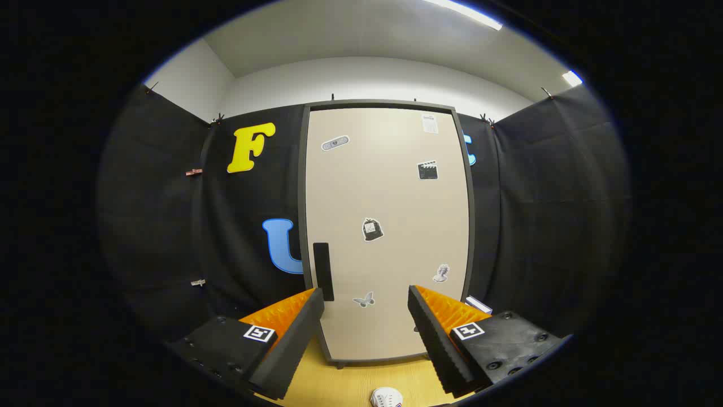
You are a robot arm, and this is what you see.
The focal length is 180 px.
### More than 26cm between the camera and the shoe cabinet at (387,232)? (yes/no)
yes

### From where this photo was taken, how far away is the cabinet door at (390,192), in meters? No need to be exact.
Approximately 0.34m.

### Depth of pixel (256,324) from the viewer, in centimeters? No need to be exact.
About 8cm from the camera.

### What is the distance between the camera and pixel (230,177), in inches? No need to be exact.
Approximately 30in.

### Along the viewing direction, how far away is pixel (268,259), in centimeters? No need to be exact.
Pixel (268,259) sits about 77cm away.

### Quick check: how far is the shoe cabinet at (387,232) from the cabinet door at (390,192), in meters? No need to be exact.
It's about 0.08m.

